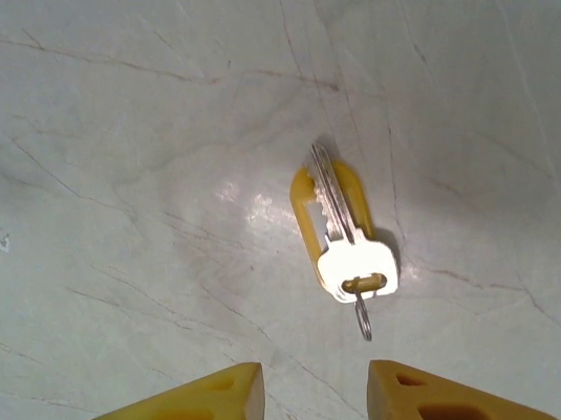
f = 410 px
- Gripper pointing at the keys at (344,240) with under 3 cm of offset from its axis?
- yep
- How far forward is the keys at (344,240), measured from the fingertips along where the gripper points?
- 4.7 cm
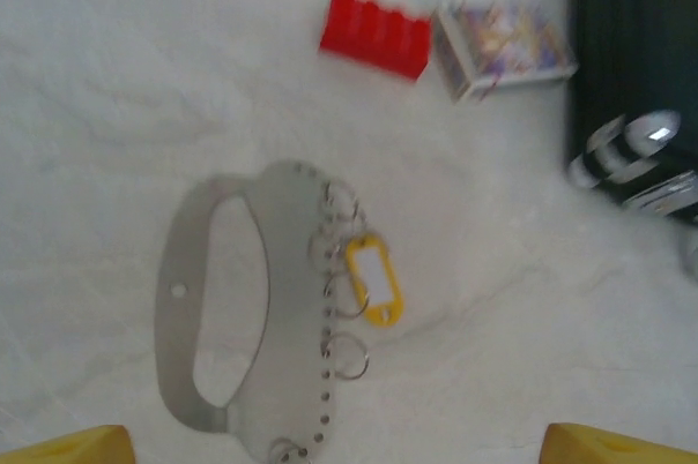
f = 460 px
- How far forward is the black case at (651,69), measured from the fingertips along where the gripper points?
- 21.0 cm
